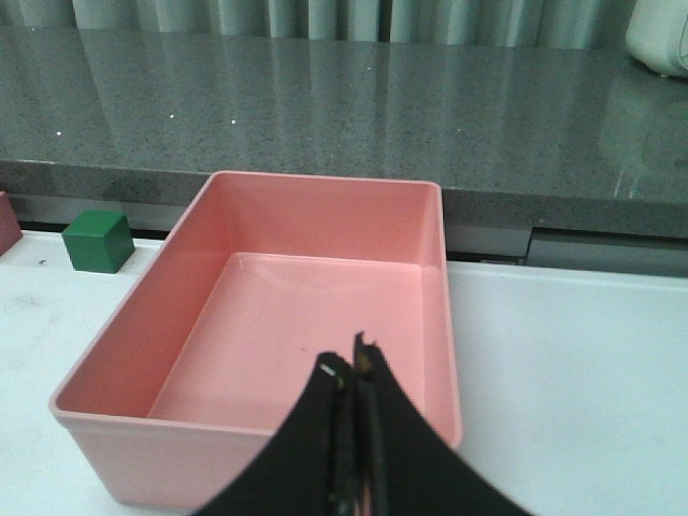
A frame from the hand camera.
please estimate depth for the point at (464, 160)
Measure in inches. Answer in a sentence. The estimated depth of the point at (464, 160) from the camera is 24.2 in.
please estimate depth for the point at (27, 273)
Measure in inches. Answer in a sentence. The estimated depth of the point at (27, 273) from the camera is 23.0 in.
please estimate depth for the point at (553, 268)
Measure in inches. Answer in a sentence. The estimated depth of the point at (553, 268) from the camera is 23.8 in.
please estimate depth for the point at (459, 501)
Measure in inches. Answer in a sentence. The estimated depth of the point at (459, 501) from the camera is 2.5 in.
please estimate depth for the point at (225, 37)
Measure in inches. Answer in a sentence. The estimated depth of the point at (225, 37) from the camera is 41.4 in.
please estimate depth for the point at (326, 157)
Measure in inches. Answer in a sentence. The estimated depth of the point at (326, 157) from the camera is 24.6 in.
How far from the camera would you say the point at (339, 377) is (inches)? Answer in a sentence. In this image, the depth of the point at (339, 377) is roughly 3.9 in.
